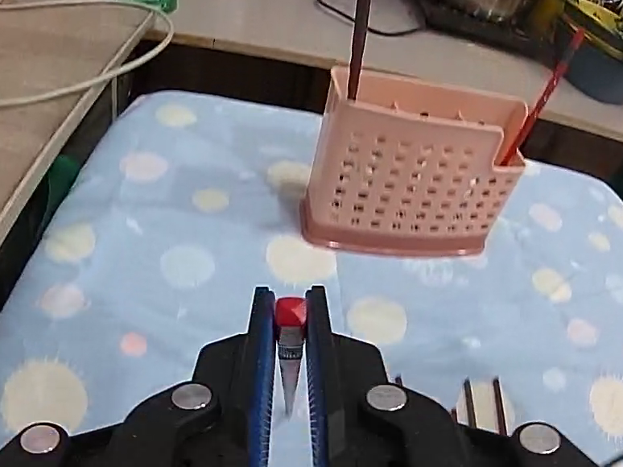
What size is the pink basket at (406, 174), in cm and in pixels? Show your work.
True size ≈ 15.7 cm
Edges: (400, 255), (432, 84)
Size in the image = √((432 - 400)² + (255 - 84)²) = 174 px
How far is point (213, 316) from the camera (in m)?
0.361
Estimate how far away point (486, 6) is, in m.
0.844
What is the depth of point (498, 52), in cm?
87.7
